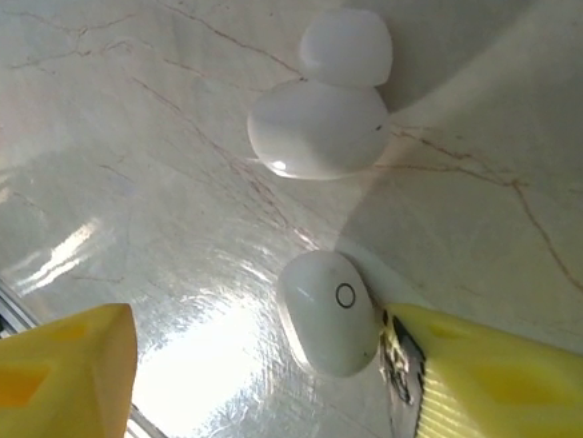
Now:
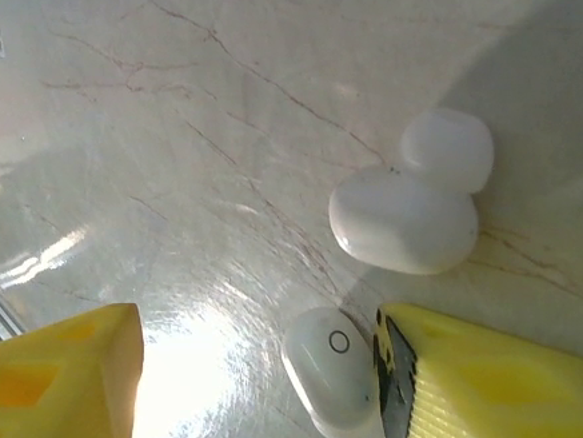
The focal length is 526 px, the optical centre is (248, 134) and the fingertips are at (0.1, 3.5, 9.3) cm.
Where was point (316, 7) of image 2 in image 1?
out of view
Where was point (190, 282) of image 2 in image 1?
[163, 241]
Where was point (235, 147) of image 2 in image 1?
[177, 93]
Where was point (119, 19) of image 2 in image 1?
out of view
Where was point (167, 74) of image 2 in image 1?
[108, 31]
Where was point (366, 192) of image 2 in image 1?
[276, 104]
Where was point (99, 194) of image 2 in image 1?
[72, 168]
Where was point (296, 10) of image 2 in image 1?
out of view
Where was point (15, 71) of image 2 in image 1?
out of view
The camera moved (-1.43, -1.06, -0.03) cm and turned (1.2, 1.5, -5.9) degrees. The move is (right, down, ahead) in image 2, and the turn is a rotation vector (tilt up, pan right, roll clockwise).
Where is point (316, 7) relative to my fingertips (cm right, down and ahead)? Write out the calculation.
Same point in image 1: out of view, so can't triangulate
Depth by eye: about 8.5 cm
Right of the camera = (x - centre x) * depth / focal length = (316 - 248) * 8.5 / 526 = 1.1 cm
Down from the camera = (y - centre y) * depth / focal length = (7 - 134) * 8.5 / 526 = -2.1 cm
From the fingertips = (right, down, depth) - fingertips = (1.1, -2.1, 8.5) - (0.1, 3.5, 9.3) = (1.0, -5.6, -0.8) cm
Would closing now pinch that exact spot? no
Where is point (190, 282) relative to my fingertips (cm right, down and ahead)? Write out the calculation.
Same point in image 1: (163, 241)
Lens distortion: small
Corrected for the turn = (163, 241) rotated by (-1.2, -1.5, 5.9) degrees = (137, 243)
Disparity in x = 137 - 190 = -53 px
Pixels from centre = 137 - 248 = -111 px
Depth = (focal length * move right - pixels from centre * move ahead) / disparity = (526 * (-1.43) - (-111) * (-0.03)) / (-53) = (-752.18 - 3.33) / (-53) = -755.51 / (-53) = 14.3 cm
Right of the camera = (x - centre x) * depth / focal length = (190 - 248) * 14.3 / 526 = -1.6 cm
Down from the camera = (y - centre y) * depth / focal length = (282 - 134) * 14.3 / 526 = 4.0 cm
From the fingertips = (right, down, depth) - fingertips = (-1.6, 4.0, 14.3) - (0.1, 3.5, 9.3) = (-1.7, 0.5, 5.0) cm
Would closing now pinch that exact spot? no
